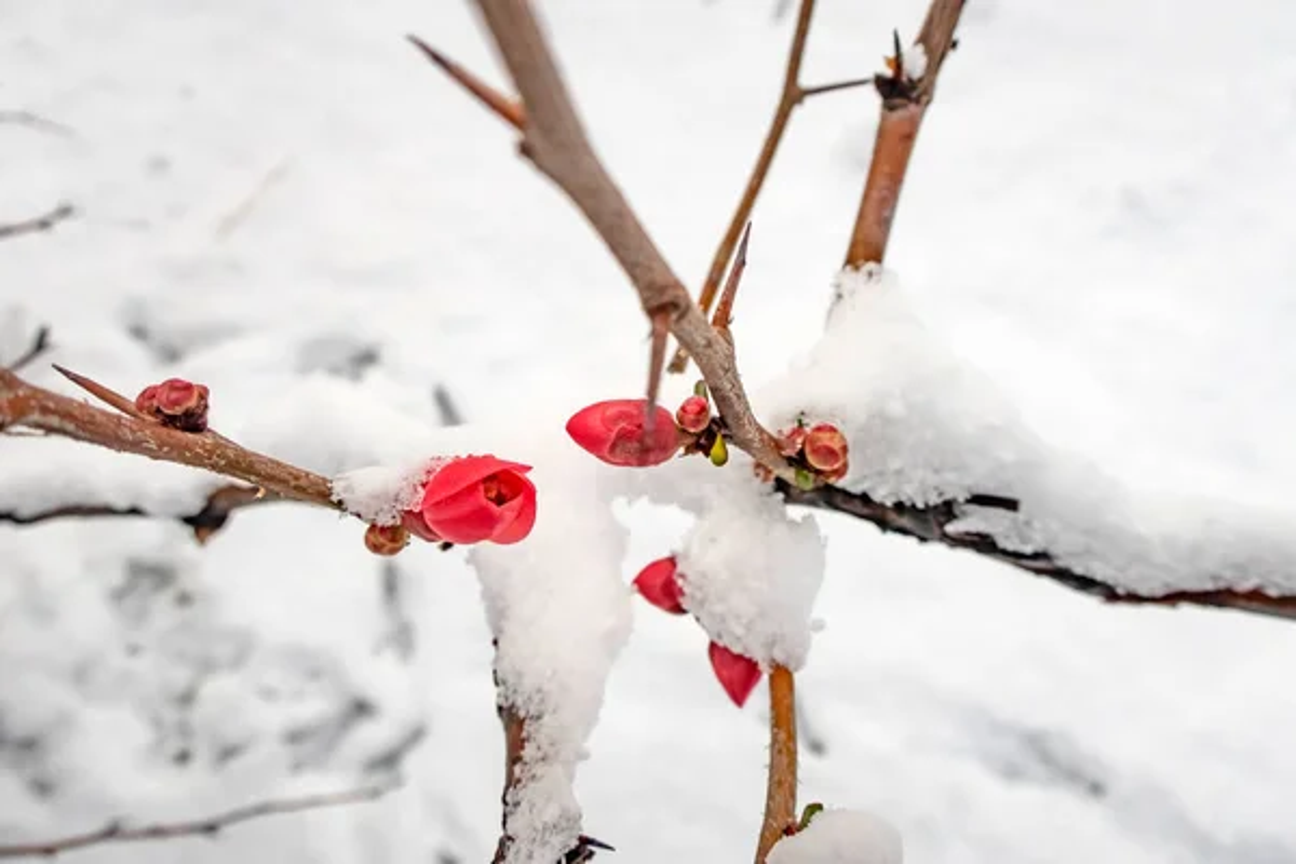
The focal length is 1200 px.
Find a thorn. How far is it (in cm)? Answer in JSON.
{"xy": [476, 87], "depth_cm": 16.3}
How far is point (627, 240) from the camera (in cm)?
19.0
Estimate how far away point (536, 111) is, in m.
0.17
